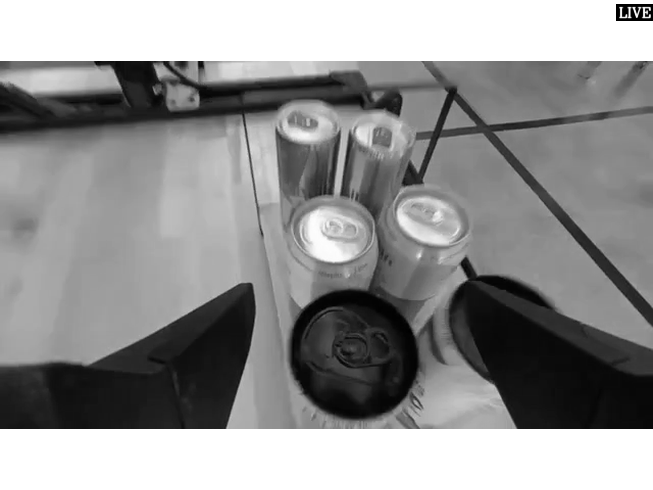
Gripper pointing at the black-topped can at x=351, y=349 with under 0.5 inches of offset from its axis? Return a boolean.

false

